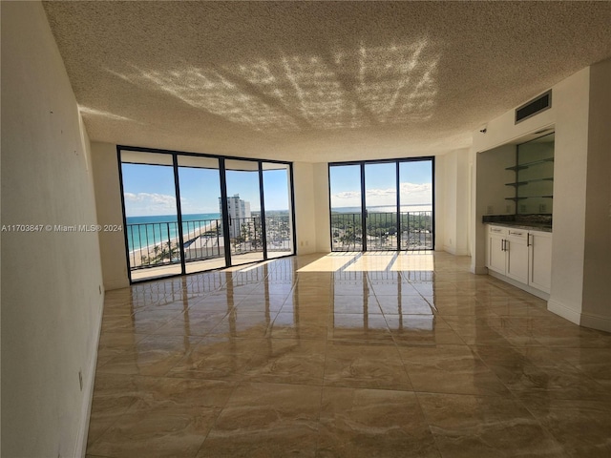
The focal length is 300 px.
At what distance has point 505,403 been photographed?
1789mm

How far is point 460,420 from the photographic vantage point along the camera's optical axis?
1.66 m

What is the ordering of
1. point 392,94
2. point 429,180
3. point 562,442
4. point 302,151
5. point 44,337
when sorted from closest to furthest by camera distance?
point 44,337 < point 562,442 < point 392,94 < point 302,151 < point 429,180

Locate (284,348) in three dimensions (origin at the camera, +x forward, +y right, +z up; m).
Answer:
(2.57, -0.18, -1.04)

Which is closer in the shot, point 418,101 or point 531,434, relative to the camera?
point 531,434

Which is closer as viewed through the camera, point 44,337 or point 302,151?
point 44,337

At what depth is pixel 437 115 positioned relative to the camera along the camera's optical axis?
3879 mm

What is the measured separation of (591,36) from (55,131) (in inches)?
147

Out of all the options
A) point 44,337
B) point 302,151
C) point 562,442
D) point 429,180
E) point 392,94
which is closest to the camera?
point 44,337

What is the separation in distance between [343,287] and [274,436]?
2954mm

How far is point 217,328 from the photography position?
121 inches

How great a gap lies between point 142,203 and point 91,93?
3.56m

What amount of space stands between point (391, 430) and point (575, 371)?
59.7 inches

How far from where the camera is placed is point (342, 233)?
8.07m

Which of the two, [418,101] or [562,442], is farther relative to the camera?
[418,101]

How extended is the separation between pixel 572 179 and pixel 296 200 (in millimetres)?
5460

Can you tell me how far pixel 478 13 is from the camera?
187cm

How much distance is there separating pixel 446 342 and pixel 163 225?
18.7 ft

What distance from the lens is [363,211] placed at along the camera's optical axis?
7.70 metres

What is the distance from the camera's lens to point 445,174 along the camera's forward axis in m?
7.09

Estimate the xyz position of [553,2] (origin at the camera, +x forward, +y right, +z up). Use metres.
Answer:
(1.79, 1.50, 1.37)

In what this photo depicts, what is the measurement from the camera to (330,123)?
161 inches

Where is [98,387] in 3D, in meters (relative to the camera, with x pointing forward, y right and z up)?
(2.11, -1.47, -1.13)
